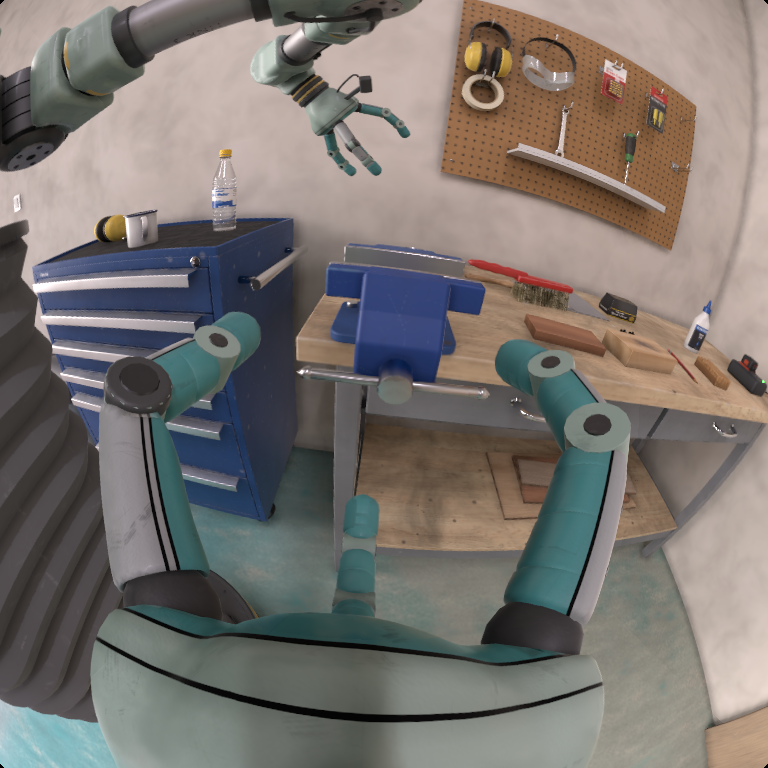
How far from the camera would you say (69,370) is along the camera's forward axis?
640 mm

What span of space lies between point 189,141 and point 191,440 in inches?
37.16

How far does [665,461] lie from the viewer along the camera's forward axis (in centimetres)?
115.5

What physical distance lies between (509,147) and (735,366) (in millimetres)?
974

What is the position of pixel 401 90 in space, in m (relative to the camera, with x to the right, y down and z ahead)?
(0.049, -0.822, 0.650)

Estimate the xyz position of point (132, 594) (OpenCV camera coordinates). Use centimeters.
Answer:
(-4.1, 3.4, 3.4)

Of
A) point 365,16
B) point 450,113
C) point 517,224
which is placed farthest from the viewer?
point 517,224

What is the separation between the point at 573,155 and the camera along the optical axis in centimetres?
68.7

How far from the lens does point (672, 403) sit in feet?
1.474

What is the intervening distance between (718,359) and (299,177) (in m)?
1.528

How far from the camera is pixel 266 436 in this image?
91.2 cm

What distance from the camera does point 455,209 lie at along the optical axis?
849 mm

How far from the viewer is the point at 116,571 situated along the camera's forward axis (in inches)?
1.39

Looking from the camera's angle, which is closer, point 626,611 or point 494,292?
point 494,292

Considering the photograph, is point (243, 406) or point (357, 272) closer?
point (357, 272)

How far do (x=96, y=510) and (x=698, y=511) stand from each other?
1825 millimetres

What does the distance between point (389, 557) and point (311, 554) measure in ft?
0.895

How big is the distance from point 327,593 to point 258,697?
1106mm

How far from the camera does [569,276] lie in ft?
3.052

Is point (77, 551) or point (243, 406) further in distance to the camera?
point (243, 406)

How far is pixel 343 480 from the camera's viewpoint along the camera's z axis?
2.194ft

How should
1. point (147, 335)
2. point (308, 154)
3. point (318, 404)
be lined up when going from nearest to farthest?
point (147, 335)
point (308, 154)
point (318, 404)

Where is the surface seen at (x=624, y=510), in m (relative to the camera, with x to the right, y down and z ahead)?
(0.929, 0.488, 0.952)
